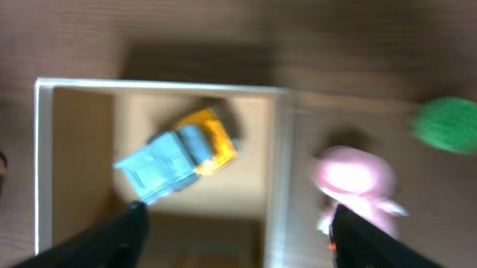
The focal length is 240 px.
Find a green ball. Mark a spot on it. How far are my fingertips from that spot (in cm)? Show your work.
Where the fingertips would meet: pixel (235, 221), depth ≈ 9.5 cm
Green ball: pixel (446, 118), depth ≈ 23.5 cm
Ahead = object depth - fingertip depth = 23.5 - 9.5 = 14.0 cm
Right of the fingertips ≈ 20.6 cm
Down from the fingertips ≈ -4.9 cm
Distance = √(ahead² + right² + down²) = √(14.0² + 20.6² + (-4.9)²) = 25.4 cm
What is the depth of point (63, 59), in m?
0.282
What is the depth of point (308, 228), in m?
0.278
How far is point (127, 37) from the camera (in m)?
0.276
